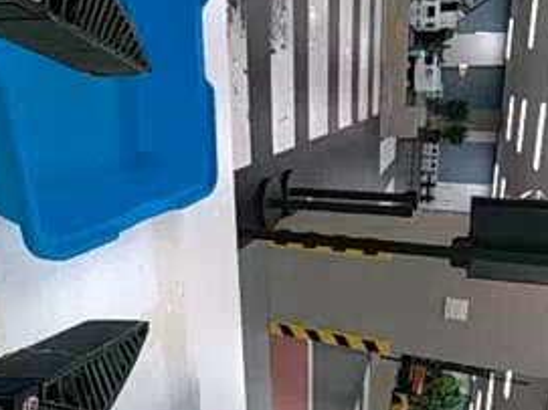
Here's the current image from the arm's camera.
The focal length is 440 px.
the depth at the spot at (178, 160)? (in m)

Looks like 0.489 meters.

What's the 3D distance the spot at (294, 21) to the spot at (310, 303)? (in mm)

Just about 1884 millimeters.

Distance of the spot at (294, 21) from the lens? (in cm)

It's about 293.2 centimeters away.

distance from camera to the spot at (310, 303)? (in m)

2.780 meters.

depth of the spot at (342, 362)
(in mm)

5051 millimeters or so.

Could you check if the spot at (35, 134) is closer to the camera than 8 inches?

no

